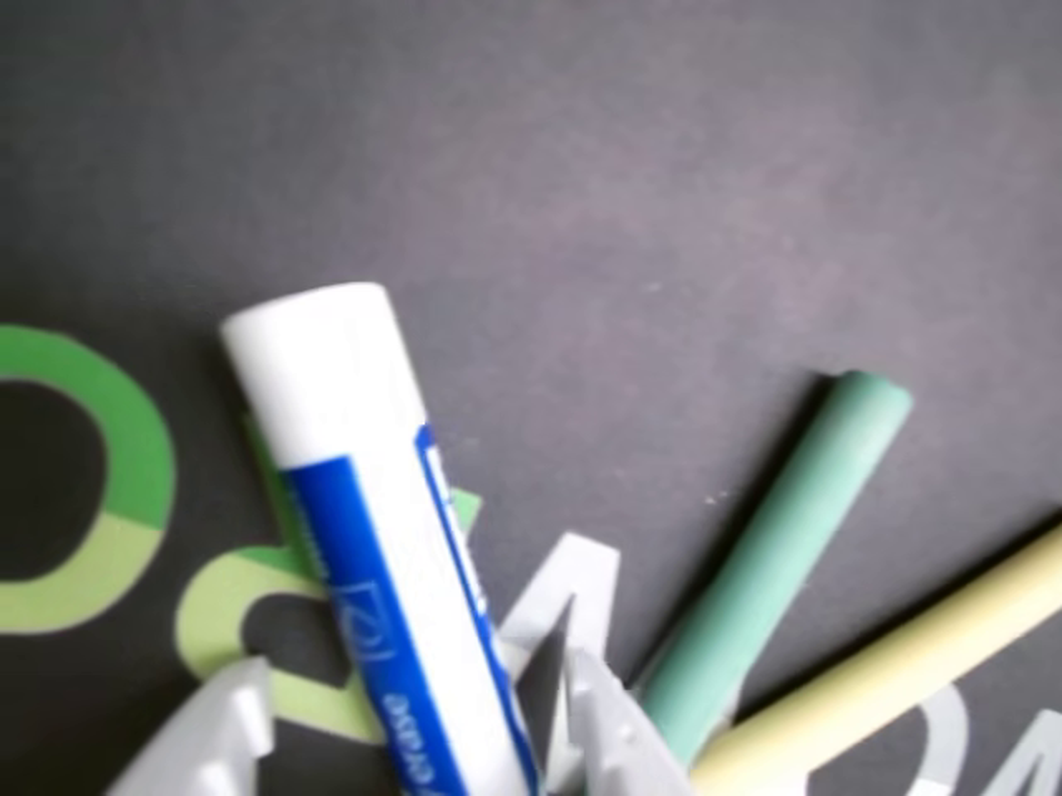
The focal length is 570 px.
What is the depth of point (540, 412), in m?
0.083
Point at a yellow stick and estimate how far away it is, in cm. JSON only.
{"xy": [798, 733], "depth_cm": 8.5}
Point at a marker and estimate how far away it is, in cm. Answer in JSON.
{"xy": [319, 355], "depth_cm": 5.9}
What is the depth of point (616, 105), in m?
0.080
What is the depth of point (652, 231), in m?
0.083
